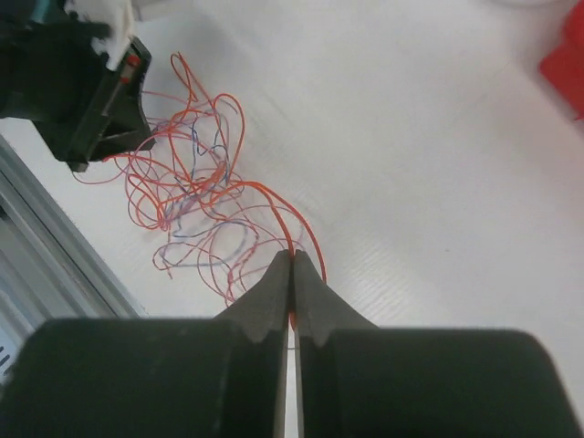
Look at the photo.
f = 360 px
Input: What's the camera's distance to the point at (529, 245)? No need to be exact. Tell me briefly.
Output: Depth: 13 inches.
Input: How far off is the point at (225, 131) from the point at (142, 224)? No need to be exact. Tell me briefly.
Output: Around 5 inches, point to point.
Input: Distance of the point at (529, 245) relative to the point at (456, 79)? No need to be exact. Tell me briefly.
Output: About 7 inches, straight-line.
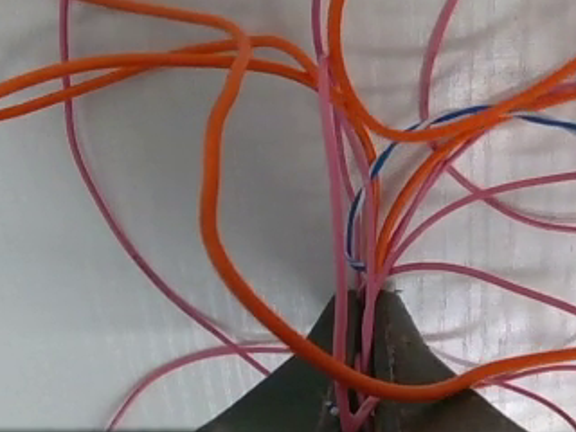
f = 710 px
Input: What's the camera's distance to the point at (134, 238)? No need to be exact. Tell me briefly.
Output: Depth: 6 inches.
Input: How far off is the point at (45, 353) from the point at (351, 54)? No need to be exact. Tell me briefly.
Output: Around 4 inches, point to point.
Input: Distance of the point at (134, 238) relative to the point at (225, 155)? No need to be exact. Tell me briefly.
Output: About 1 inch, straight-line.
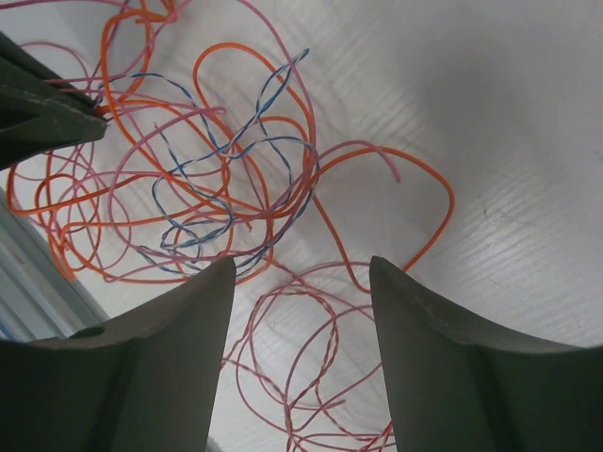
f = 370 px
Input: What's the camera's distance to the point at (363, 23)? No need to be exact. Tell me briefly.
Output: Depth: 6 inches.
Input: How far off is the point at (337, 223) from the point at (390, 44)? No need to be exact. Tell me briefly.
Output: Around 3 inches, point to point.
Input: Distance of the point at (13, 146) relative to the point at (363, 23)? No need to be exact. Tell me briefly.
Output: About 6 inches, straight-line.
